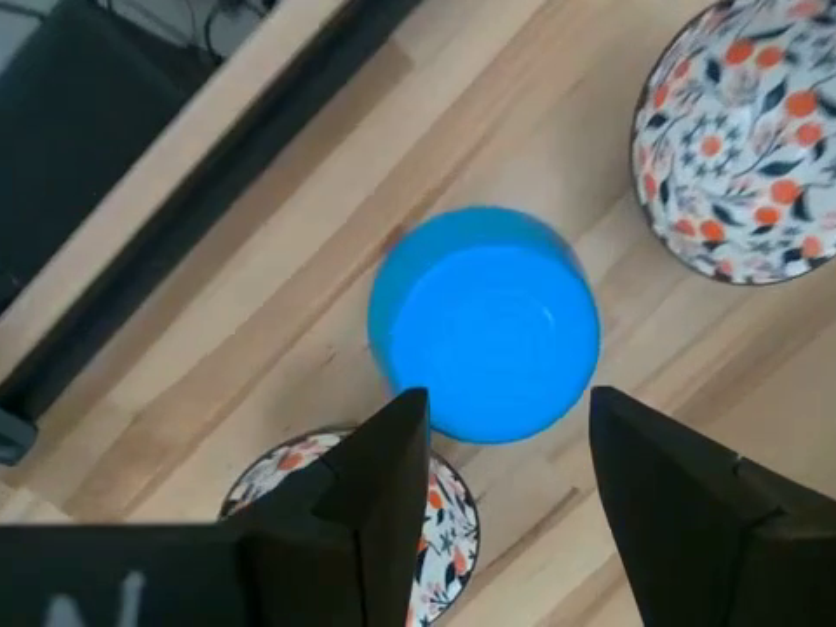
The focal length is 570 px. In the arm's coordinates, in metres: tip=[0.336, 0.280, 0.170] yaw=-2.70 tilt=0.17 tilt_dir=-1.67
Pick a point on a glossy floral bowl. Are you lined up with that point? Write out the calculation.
Glossy floral bowl: at (774, 112)
Going straight down, the gripper lands at: (459, 302)
Gap right in the image: about 0.146 m
Gap up in the image: about 0.081 m
Image right, in the arm's axes = (cos(yaw), sin(yaw)) = (cos(-2.70), sin(-2.70)) = (-0.904, -0.427)
Image up, in the arm's axes = (-sin(yaw), cos(yaw)) = (0.427, -0.904)
Move = gap right * image right + gap up * image up = 0.146 * (-0.904, -0.427) + 0.081 * (0.427, -0.904) = (-0.097, -0.136) m
Goal = tip + move = (0.336, 0.280) + (-0.097, -0.136) = (0.239, 0.144) m
Distance to move = sqrt((-0.097)^2 + (-0.136)^2) = 0.167 m
Lined up (within 0.02 m)? 0.167 >= 0.02, so no
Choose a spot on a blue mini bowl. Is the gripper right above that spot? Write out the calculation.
Blue mini bowl: at (483, 310)
Going straight down, the gripper lands at: (459, 302)
Gap right in the image: about 0.010 m
Gap up in the image: about -0.004 m
Image right, in the arm's axes = (cos(yaw), sin(yaw)) = (cos(-2.70), sin(-2.70)) = (-0.904, -0.427)
Image up, in the arm's axes = (-sin(yaw), cos(yaw)) = (0.427, -0.904)
Move = gap right * image right + gap up * image up = 0.010 * (-0.904, -0.427) + (-0.004) * (0.427, -0.904) = (-0.011, -0.001) m
Goal = tip + move = (0.336, 0.280) + (-0.011, -0.001) = (0.325, 0.279) m
Distance to move = sqrt((-0.011)^2 + (-0.001)^2) = 0.011 m
Lined up (within 0.02 m)? 0.011 < 0.02, so yes
